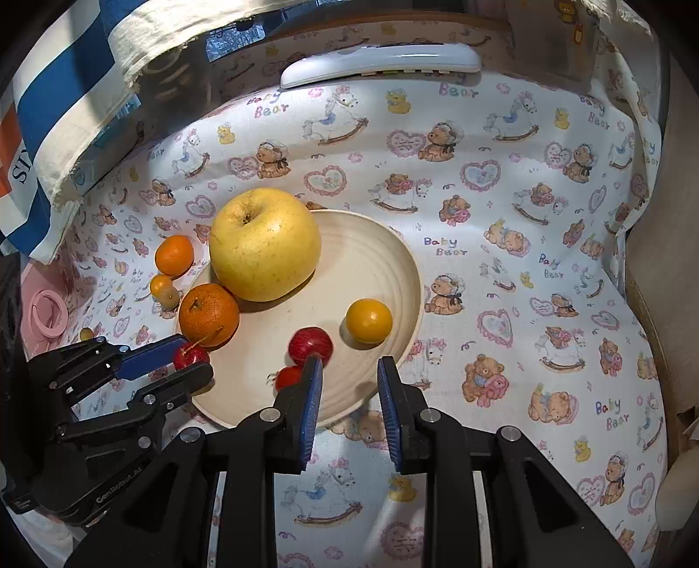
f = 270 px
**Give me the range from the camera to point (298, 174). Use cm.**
20.5

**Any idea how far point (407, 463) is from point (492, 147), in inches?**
8.3

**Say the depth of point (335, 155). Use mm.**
188

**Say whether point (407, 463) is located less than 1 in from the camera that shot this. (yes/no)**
no

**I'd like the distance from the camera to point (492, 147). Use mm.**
162

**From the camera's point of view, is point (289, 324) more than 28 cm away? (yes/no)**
no

